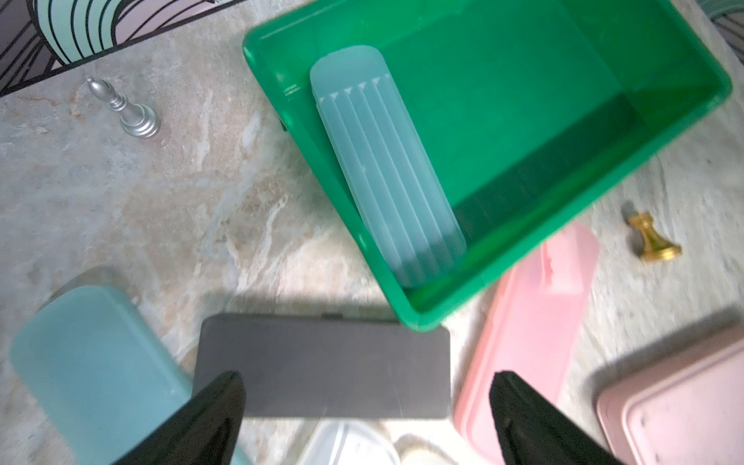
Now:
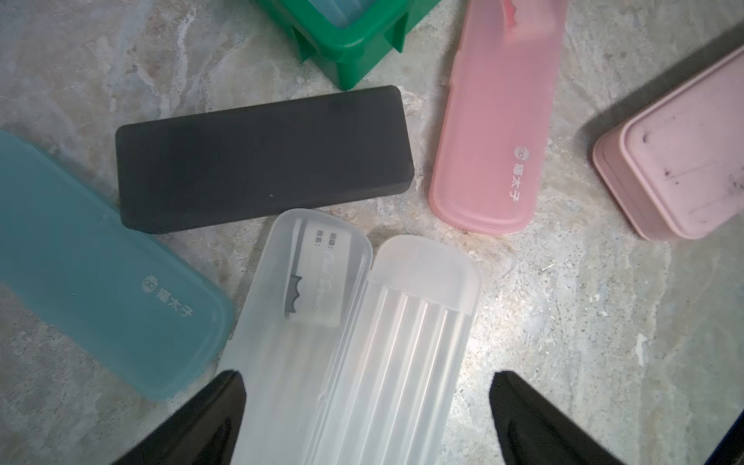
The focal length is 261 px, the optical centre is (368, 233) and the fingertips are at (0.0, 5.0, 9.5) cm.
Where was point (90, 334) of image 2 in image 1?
out of view
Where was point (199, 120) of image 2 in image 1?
[276, 321]
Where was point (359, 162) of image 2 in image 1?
[406, 393]
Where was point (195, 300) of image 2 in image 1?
out of view
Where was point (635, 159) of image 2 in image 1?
[633, 437]
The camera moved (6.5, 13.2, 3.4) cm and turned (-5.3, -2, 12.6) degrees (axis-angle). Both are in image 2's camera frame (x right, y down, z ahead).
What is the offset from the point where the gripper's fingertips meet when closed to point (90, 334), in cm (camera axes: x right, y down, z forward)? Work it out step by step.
Same point in image 1: out of view, so can't triangulate
Depth by eye ≈ 17.0 cm
Right of the camera ≈ -18.2 cm
Down from the camera ≈ 6.2 cm
Offset = (right, down, depth) - fingertips = (-18.2, 6.2, 17.0) - (0.0, 5.0, 9.5) = (-18.2, 1.2, 7.5) cm
Between the fingers? no
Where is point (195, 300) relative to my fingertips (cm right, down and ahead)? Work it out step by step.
Same point in image 1: out of view, so can't triangulate
Depth by eye ≈ 17.9 cm
Right of the camera ≈ -11.9 cm
Down from the camera ≈ 4.3 cm
Offset = (right, down, depth) - fingertips = (-11.9, 4.3, 17.9) - (0.0, 5.0, 9.5) = (-11.9, -0.7, 8.4) cm
Between the fingers? no
